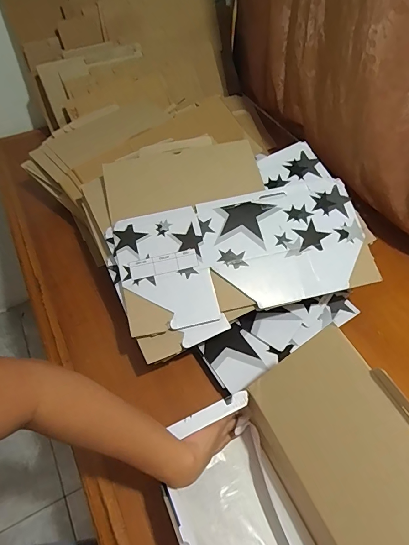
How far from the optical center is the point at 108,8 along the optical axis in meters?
0.806

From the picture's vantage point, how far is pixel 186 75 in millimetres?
940

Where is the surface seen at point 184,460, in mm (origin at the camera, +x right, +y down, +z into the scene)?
(-22, 210, 396)

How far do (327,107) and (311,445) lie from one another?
65.8 centimetres

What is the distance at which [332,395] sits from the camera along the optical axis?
1.334ft

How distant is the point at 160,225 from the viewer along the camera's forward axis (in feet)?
1.930

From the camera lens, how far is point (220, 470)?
0.495m

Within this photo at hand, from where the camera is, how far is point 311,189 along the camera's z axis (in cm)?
62.7

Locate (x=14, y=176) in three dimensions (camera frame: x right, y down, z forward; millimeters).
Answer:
(-457, -231, 855)

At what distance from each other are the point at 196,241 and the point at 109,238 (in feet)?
0.470

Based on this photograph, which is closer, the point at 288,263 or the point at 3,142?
the point at 288,263

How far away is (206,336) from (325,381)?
196 mm

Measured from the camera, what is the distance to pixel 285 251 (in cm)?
58.8

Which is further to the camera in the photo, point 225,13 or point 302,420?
point 225,13

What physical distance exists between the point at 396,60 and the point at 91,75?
65.8cm

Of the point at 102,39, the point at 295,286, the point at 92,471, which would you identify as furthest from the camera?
the point at 102,39

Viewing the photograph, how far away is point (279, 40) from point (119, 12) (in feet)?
1.302

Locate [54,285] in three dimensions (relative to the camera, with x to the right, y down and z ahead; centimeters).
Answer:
(-29.2, 2.6, 69.0)

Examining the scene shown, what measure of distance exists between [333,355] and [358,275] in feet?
0.722

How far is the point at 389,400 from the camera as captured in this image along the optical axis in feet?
1.230

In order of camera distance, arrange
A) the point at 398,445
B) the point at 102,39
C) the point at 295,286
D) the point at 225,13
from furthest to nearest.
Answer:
1. the point at 225,13
2. the point at 102,39
3. the point at 295,286
4. the point at 398,445

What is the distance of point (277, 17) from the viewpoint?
850mm
